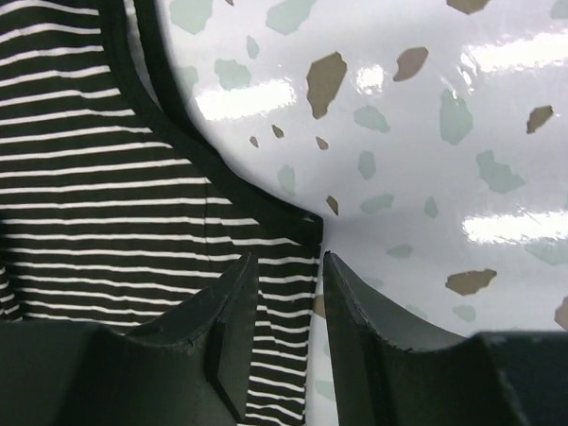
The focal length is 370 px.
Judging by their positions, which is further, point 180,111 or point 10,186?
point 10,186

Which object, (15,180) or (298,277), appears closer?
(298,277)

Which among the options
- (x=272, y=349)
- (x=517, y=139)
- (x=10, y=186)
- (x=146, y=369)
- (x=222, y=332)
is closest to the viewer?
(x=146, y=369)

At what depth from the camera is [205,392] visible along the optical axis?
6.4 centimetres

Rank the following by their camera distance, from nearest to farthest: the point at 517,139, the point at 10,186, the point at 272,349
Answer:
the point at 517,139
the point at 272,349
the point at 10,186

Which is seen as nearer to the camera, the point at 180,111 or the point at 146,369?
the point at 146,369

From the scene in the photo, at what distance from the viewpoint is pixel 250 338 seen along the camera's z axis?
4.90 inches

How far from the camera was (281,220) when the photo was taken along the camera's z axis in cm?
16.3

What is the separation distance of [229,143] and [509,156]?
0.112 m

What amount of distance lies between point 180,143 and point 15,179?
117 millimetres

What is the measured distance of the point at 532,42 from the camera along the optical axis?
0.120 m

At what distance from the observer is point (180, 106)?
16.5 cm

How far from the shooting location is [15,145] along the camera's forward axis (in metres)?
0.203

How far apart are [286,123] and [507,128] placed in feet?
0.271

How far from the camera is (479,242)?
0.146 m

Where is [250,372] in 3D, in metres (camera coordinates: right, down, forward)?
(-0.018, 0.087, 0.202)

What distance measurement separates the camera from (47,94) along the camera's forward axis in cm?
18.4

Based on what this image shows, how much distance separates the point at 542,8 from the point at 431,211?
0.250 ft

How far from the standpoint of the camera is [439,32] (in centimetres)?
12.8

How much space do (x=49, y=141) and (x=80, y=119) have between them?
0.085 feet

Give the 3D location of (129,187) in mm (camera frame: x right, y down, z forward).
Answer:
(-77, -13, 187)

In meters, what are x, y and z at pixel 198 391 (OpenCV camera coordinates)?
(-0.014, 0.029, 0.060)

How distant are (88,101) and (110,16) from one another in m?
0.039
